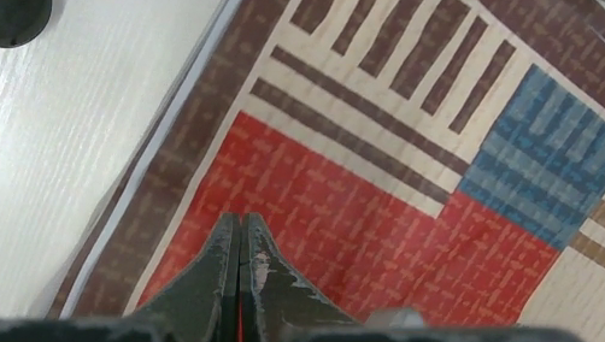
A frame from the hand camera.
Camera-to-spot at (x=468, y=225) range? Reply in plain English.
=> 32.2 cm from the camera.
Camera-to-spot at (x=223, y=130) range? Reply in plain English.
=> The spot at (x=223, y=130) sits about 24.7 cm away.
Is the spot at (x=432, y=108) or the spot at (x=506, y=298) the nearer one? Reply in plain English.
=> The spot at (x=432, y=108) is closest.
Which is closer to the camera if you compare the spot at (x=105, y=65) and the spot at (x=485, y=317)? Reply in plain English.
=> The nearer one is the spot at (x=105, y=65).
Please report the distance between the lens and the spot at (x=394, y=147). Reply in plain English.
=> I'd say 28.5 cm.
